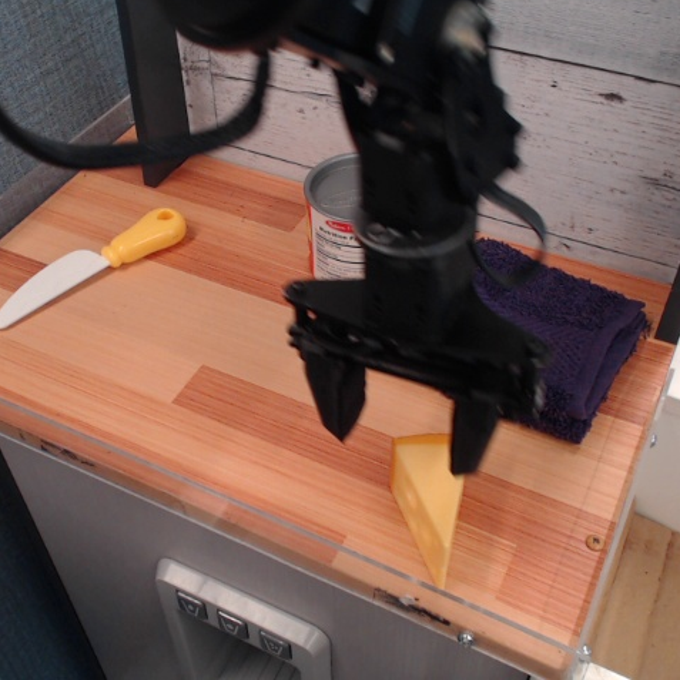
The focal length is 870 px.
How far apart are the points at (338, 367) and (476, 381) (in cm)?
5.7
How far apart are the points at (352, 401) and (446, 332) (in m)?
0.069
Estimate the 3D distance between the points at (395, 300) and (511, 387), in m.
0.055
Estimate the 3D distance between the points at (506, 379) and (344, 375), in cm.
6.7
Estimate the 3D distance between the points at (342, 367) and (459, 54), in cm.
14.4
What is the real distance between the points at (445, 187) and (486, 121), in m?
0.024
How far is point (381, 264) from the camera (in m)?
0.300
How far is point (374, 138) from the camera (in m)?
0.272
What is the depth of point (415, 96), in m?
0.288
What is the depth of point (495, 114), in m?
0.270
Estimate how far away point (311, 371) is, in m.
0.347
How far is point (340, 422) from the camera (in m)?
0.361
